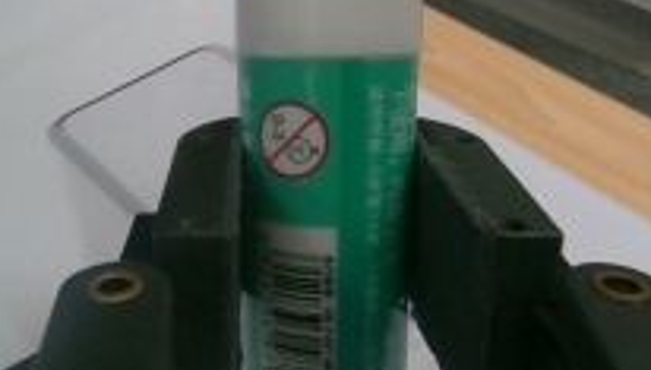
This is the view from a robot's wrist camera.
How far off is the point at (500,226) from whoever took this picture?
7.8 cm
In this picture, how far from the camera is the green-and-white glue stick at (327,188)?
9.2 cm
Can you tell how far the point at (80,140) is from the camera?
32.6 cm
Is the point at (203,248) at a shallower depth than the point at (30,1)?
Yes
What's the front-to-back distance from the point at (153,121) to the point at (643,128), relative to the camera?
5.3 cm
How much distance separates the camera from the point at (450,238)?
8.7 cm
